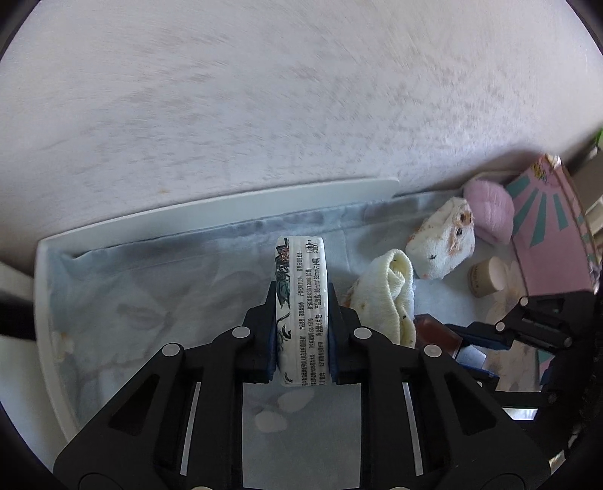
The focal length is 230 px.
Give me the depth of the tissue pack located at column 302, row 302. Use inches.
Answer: 3.7 inches
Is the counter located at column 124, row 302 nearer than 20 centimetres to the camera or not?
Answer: yes
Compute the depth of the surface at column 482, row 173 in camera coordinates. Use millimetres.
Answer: 214 millimetres
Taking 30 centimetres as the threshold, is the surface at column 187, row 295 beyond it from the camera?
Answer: no
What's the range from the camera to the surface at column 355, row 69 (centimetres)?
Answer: 8.6 centimetres
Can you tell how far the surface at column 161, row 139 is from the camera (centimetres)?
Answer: 9.3 centimetres
